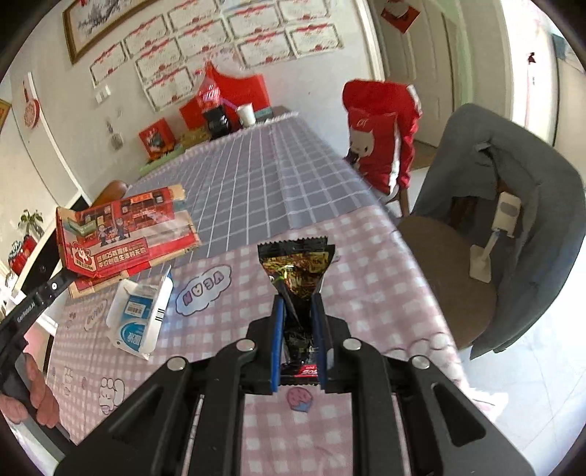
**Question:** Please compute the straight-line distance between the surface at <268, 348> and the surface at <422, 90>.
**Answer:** 231.8 centimeters

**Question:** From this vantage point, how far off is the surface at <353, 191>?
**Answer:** 33.6 centimeters

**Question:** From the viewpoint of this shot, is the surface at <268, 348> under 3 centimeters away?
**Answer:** nope

